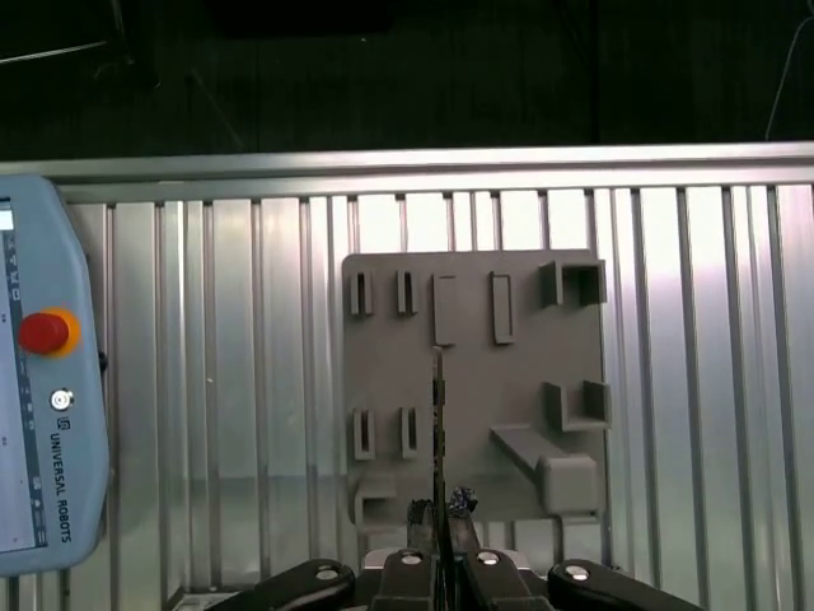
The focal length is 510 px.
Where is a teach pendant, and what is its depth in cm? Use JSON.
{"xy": [38, 420], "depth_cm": 36.5}
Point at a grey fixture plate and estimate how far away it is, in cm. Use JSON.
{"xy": [523, 382], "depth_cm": 40.5}
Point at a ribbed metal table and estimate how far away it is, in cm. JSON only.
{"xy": [712, 382], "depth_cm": 41.5}
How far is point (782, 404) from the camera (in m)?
0.416
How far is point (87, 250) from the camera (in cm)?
40.3
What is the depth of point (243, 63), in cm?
124.5
